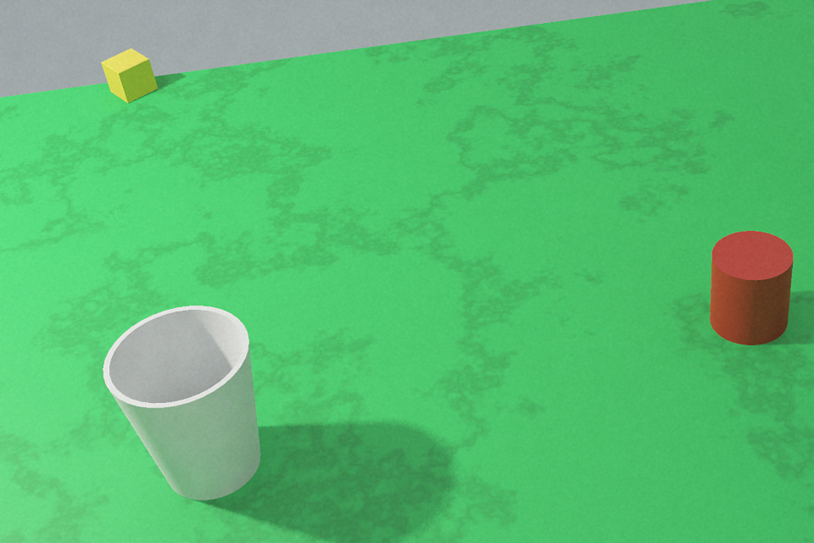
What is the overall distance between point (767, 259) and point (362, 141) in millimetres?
333

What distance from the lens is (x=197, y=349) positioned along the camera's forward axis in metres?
0.64

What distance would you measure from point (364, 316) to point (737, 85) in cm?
33.8

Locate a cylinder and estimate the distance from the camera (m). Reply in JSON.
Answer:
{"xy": [750, 287], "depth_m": 0.638}

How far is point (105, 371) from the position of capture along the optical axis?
0.60 metres

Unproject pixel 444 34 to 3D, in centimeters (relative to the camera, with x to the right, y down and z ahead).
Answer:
(8.5, -53.3, 272.8)

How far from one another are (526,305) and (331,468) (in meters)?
0.16

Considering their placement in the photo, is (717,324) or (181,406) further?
(717,324)

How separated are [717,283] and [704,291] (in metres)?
0.05

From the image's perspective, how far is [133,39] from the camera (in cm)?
291.5

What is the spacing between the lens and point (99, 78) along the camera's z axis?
2784 millimetres

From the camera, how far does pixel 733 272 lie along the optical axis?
641 mm

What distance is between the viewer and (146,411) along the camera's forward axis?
57.5cm

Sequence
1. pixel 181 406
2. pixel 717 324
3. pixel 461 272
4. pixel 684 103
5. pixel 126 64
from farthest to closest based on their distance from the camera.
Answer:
pixel 126 64 > pixel 684 103 > pixel 461 272 > pixel 717 324 > pixel 181 406

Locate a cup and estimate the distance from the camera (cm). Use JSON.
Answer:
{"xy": [198, 427], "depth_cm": 58.5}

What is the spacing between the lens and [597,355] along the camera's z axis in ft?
2.21

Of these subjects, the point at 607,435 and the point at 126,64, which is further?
the point at 126,64

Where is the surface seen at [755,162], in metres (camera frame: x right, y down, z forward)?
(0.228, -0.071, 0.792)

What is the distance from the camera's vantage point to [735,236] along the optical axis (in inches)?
26.14
